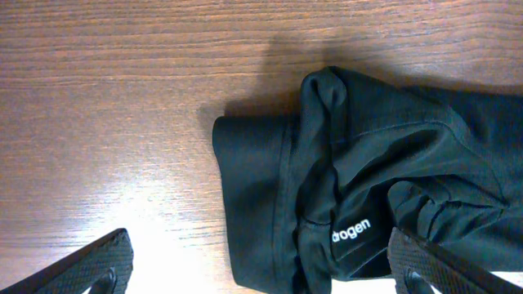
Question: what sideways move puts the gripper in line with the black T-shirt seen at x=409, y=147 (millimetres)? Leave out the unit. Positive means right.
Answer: +109

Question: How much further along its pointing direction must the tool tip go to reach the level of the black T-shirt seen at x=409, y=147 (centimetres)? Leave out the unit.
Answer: 10.3

